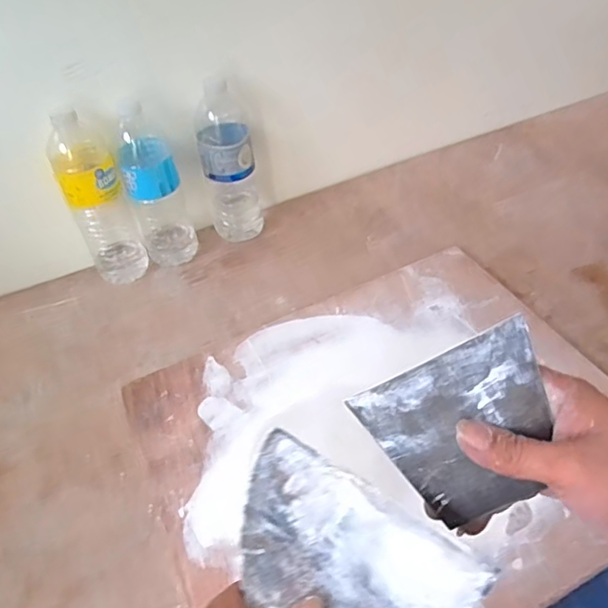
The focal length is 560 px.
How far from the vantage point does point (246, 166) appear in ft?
2.63

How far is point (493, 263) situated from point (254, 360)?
37.5cm

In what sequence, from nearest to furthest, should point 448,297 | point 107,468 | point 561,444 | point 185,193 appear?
point 561,444
point 107,468
point 448,297
point 185,193

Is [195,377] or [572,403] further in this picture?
[195,377]

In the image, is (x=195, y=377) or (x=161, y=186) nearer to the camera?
(x=195, y=377)

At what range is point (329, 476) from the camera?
0.31 meters

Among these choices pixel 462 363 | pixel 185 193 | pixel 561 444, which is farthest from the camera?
pixel 185 193

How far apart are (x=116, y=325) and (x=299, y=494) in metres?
0.54

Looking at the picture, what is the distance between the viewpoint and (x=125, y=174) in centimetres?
73.9

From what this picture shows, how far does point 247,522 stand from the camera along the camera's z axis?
29.9 cm

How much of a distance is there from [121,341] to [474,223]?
55.1cm

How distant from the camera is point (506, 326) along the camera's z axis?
1.033ft

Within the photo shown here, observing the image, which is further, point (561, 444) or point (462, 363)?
point (462, 363)

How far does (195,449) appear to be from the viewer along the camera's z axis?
0.61 meters

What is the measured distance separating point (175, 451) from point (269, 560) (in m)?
0.34

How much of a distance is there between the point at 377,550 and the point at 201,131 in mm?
640

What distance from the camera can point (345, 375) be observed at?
2.191ft

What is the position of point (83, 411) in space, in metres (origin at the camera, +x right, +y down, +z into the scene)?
(-0.266, 0.129, 0.677)

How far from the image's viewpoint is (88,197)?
72.7 centimetres

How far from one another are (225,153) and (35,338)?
1.189 ft

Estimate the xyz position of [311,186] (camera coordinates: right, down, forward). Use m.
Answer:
(0.012, -0.199, 0.954)

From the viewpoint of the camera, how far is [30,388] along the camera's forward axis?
709mm

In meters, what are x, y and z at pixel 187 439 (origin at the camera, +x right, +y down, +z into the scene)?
(-0.129, 0.149, 0.619)
